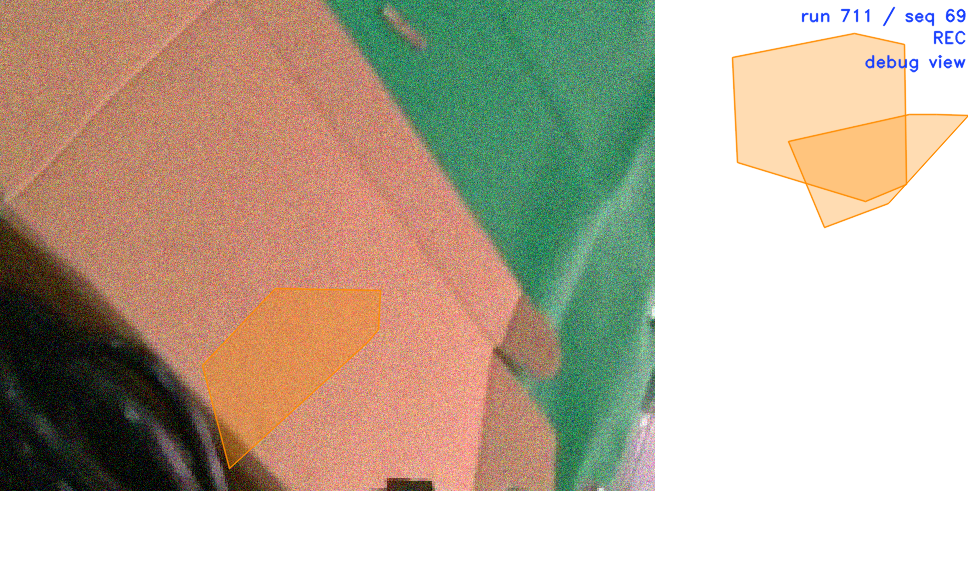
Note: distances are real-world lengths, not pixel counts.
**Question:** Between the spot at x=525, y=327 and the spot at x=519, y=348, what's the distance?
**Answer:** 0.6 inches

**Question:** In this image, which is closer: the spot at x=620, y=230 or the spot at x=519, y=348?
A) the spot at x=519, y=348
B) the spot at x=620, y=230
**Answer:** A

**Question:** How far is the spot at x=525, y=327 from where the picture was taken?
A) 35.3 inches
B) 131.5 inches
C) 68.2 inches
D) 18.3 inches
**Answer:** D

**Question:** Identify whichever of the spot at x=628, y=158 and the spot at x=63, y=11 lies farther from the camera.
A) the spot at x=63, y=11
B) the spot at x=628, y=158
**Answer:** B

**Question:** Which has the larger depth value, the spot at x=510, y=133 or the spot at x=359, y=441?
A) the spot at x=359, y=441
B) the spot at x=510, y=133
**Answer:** B

